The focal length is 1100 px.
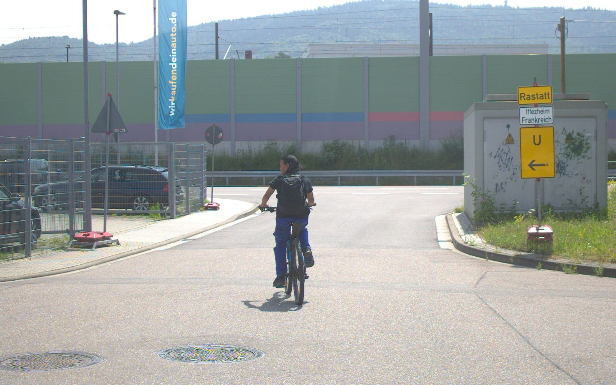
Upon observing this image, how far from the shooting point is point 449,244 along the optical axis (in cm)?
2215

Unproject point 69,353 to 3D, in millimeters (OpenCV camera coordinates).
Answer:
(-1870, 1293, 8696)

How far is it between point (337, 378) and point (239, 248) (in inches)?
519

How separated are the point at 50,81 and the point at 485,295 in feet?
175

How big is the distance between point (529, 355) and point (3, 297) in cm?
663

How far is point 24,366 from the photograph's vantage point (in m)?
8.22

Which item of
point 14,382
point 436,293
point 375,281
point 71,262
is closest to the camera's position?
point 14,382

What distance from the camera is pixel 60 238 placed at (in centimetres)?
2312

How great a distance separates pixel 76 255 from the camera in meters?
19.0

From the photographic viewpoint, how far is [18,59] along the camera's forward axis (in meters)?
63.5

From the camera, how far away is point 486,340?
9.74 metres

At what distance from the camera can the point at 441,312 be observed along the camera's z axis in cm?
1151

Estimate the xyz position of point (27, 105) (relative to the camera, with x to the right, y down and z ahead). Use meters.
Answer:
(-16.07, -4.79, 63.54)

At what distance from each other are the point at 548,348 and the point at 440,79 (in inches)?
2026

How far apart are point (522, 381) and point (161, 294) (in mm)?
6090

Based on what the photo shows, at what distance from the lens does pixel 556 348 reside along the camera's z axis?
9.39 meters

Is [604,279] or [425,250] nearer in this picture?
[604,279]

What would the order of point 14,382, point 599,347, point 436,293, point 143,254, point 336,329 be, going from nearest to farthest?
point 14,382, point 599,347, point 336,329, point 436,293, point 143,254

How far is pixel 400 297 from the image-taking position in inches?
509

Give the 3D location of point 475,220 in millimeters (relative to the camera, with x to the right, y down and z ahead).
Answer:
(4343, 801, 28100)

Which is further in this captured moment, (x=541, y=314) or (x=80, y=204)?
(x=80, y=204)

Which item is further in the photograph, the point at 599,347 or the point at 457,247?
the point at 457,247

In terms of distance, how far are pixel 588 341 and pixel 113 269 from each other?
8862mm
